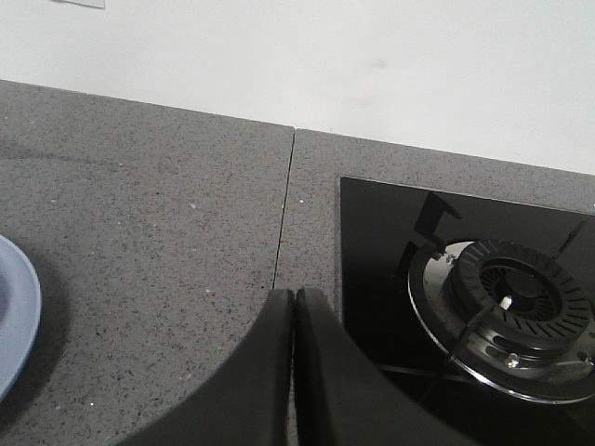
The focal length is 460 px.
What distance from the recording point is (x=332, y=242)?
44.8 centimetres

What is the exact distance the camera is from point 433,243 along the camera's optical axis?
1.459ft

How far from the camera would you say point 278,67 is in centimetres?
55.3

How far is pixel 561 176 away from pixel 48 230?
1.997 ft

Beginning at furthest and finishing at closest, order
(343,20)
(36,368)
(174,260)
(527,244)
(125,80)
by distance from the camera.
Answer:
(125,80)
(343,20)
(527,244)
(174,260)
(36,368)

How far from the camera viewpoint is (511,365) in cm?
35.0

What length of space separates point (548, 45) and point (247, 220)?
394 mm

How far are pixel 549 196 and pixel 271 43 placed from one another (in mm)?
388

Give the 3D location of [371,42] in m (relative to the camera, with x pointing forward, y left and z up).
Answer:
(0.527, -0.083, 0.201)

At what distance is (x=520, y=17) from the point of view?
50.3 cm

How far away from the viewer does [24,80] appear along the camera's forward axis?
584 millimetres

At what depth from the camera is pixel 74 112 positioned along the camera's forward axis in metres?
0.551

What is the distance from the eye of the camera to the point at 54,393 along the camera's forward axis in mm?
297

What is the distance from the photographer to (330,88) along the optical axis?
22.35 inches

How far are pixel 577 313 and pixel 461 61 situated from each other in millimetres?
309

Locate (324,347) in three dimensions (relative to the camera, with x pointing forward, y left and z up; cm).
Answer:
(8.6, -0.5, -2.5)

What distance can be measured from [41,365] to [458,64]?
0.511m

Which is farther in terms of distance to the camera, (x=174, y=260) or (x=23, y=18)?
(x=23, y=18)

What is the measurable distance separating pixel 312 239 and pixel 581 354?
9.46 inches

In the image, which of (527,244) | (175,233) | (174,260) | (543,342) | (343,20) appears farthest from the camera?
(343,20)

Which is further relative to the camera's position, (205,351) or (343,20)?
(343,20)

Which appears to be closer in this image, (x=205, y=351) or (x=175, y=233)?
(x=205, y=351)

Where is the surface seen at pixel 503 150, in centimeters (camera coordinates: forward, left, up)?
(61.0, -27.1, 8.7)
